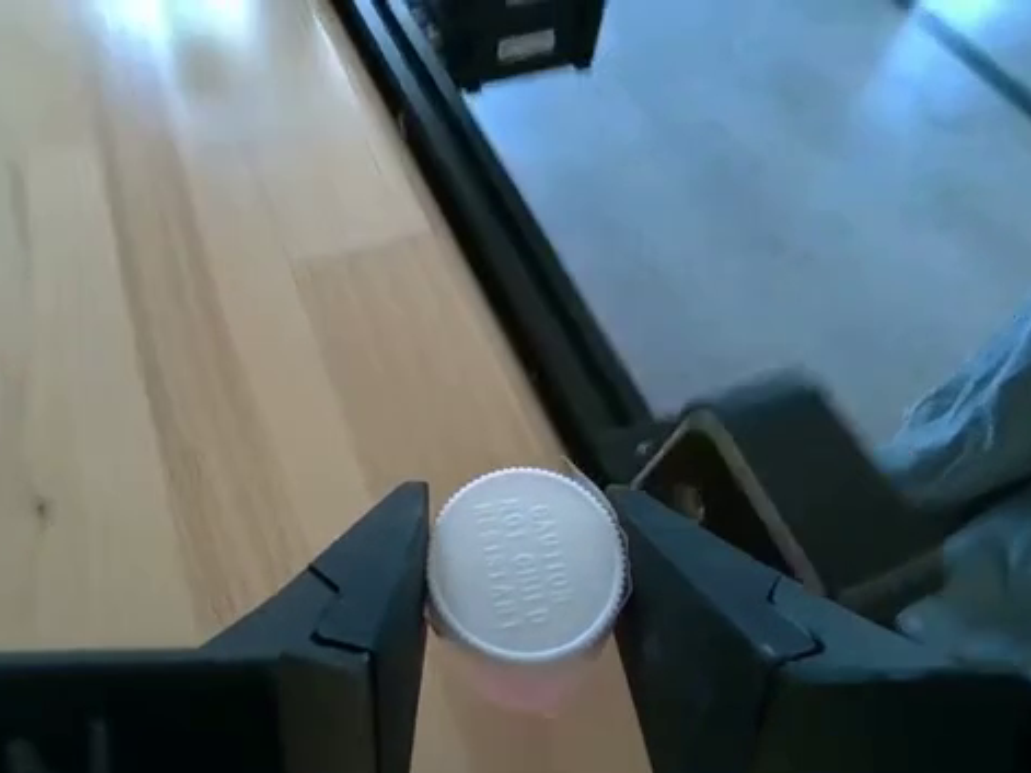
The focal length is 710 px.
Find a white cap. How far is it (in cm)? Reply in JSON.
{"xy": [528, 561], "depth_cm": 9.6}
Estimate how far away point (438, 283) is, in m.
0.22
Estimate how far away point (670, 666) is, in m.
0.08
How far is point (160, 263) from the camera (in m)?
0.21
